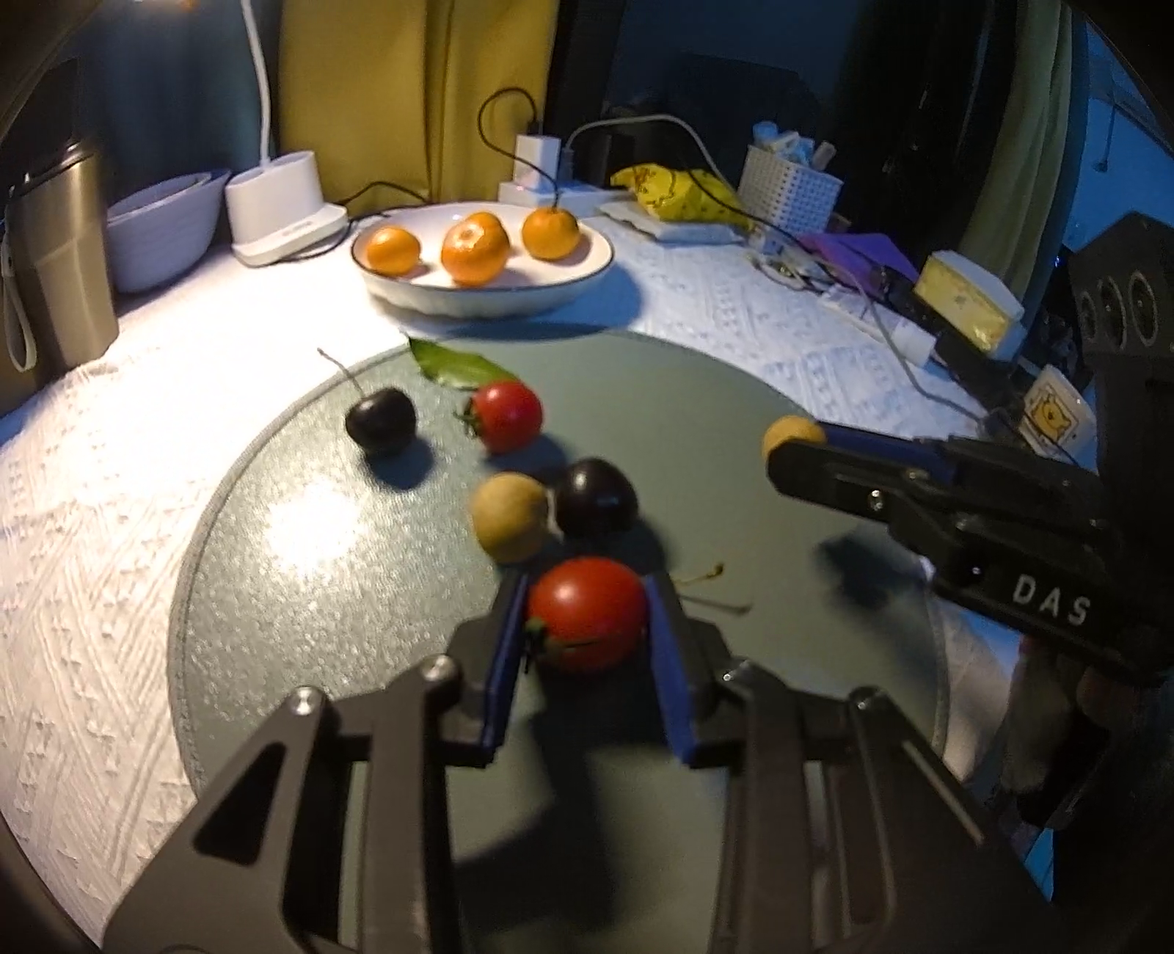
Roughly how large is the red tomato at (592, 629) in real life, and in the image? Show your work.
Physical size: about 3.0 cm
Opposite edges: (575, 557), (603, 671)
Size in pixels = sqrt((603 - 575)^2 + (671 - 557)^2) = 117 px
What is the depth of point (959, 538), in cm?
7.0
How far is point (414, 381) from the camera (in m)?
0.195
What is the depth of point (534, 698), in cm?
11.6
